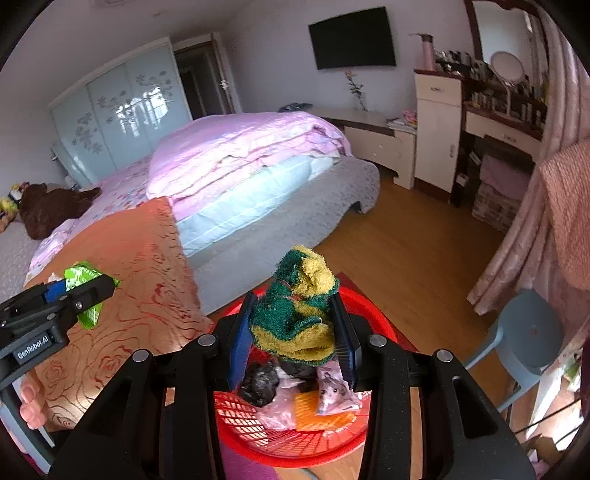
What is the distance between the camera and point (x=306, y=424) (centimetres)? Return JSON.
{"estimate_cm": 21.6}
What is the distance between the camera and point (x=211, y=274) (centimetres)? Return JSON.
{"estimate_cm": 80.2}
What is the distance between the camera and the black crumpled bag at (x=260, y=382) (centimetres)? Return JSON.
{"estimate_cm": 23.6}
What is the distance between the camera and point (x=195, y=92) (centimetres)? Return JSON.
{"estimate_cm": 296.5}
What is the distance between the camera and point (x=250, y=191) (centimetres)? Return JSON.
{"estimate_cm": 84.8}
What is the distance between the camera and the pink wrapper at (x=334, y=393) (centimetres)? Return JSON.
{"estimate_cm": 22.2}
